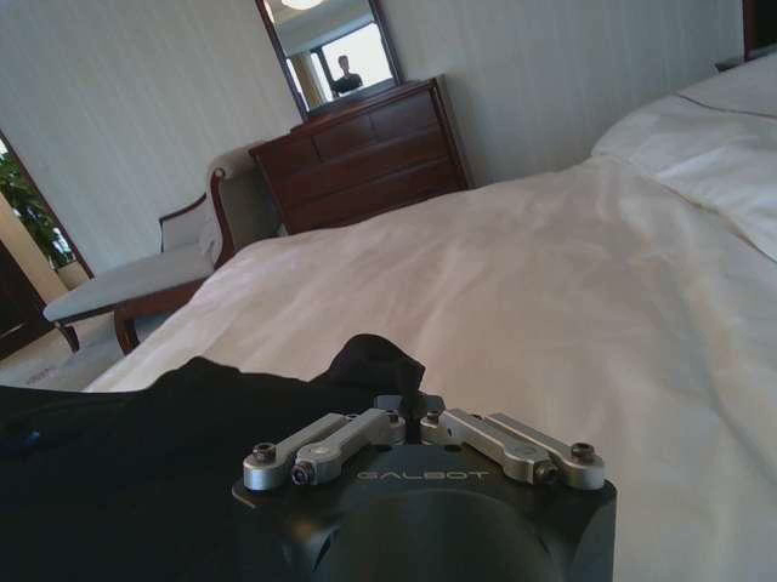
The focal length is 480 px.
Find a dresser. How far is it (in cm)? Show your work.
Pixel: (359, 163)
Edges: (268, 187), (452, 131)
Span in pixels = √((452 - 268)² + (187 - 131)²) = 192 px
True span ≈ 112.8 cm
Distance from the camera = focal length · true span / span in pixels = 480 · 112.8 / 192 = 282.0 cm
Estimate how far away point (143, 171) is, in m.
3.496
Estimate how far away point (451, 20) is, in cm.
271.9
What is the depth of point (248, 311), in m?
0.882
